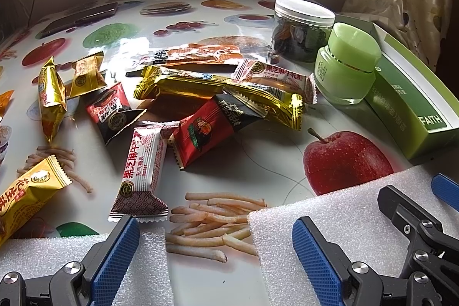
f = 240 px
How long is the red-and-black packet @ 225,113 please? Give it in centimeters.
6.1 centimeters
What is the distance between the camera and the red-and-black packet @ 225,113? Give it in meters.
0.145 meters
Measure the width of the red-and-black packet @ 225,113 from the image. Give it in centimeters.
2.6 centimeters
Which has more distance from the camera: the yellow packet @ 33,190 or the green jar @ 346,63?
the green jar
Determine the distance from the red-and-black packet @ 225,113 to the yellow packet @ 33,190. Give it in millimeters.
134 millimeters
